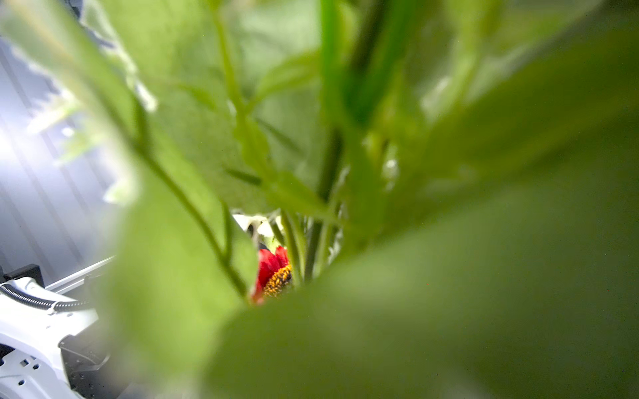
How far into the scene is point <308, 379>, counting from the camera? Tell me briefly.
Its depth is about 6.2 cm.
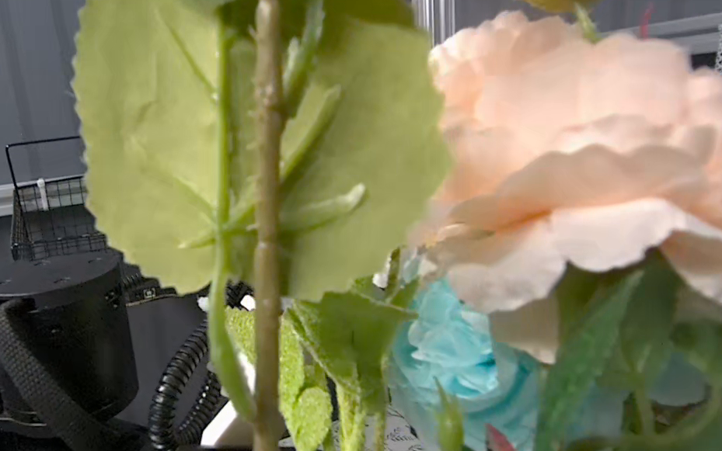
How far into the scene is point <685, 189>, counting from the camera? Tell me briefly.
Its depth is about 10.6 cm.
